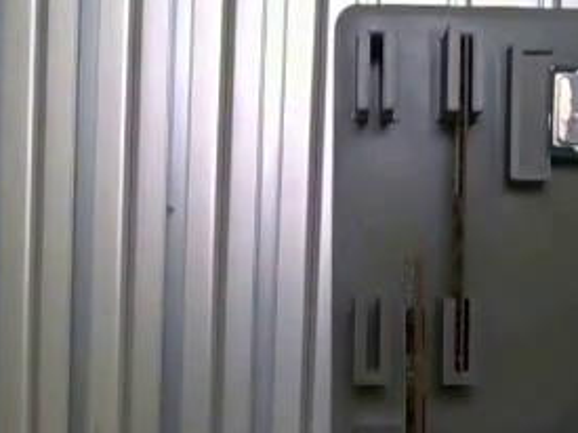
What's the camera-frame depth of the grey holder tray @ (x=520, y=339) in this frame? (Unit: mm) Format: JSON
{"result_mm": 346}
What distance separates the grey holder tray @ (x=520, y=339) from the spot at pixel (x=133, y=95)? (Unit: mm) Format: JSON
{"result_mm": 195}
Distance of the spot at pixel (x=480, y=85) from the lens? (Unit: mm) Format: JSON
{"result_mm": 347}
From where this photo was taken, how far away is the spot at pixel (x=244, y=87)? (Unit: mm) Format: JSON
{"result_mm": 366}
